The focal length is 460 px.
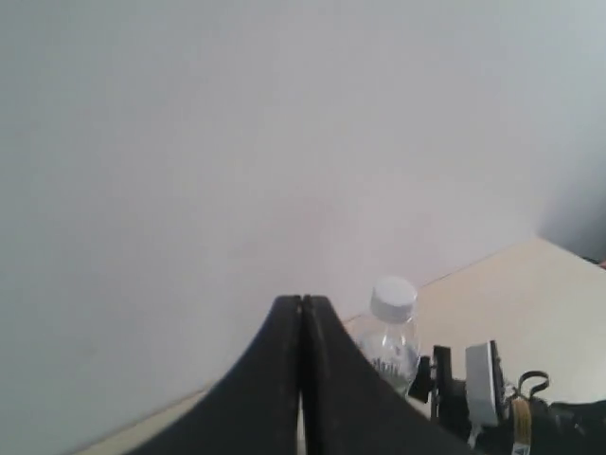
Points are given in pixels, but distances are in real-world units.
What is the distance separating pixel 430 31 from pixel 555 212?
62.9 centimetres

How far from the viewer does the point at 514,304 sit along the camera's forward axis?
2.540ft

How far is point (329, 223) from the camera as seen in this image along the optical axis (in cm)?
60.1

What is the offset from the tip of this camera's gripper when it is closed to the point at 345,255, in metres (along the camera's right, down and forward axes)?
(0.060, 0.036, 0.531)

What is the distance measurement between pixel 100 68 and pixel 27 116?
0.212 feet

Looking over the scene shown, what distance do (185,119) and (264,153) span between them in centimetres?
9.7

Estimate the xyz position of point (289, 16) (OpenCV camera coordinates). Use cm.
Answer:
(-1.1, -17.7, 43.7)

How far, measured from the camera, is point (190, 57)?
1.325 ft

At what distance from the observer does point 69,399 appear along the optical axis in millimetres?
492

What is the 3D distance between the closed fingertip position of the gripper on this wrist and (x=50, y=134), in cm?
33.2

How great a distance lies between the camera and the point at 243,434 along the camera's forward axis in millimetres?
62

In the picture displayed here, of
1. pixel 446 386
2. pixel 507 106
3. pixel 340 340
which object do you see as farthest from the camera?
pixel 507 106

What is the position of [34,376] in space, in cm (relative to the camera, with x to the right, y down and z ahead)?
(-25.9, 16.5, 45.7)

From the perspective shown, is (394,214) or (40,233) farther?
(394,214)

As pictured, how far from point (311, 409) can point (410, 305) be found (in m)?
0.33

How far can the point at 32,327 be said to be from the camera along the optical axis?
1.422ft

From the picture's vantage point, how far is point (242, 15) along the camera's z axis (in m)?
0.41

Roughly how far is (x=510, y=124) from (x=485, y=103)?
0.09 metres

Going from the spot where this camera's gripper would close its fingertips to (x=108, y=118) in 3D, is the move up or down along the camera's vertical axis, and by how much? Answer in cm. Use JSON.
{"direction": "up", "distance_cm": 10.4}

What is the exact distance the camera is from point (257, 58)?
438mm

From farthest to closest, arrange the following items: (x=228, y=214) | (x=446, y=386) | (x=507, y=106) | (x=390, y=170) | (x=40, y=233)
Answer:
(x=507, y=106) → (x=390, y=170) → (x=228, y=214) → (x=446, y=386) → (x=40, y=233)

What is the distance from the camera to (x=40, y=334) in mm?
441

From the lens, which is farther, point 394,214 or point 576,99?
point 576,99

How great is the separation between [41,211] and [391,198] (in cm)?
43.0

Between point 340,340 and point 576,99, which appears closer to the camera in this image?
point 340,340

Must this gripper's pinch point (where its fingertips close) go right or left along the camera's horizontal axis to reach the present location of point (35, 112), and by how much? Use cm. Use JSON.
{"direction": "left", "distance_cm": 20.4}

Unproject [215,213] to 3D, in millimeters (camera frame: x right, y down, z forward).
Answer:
(-91, 8, 493)
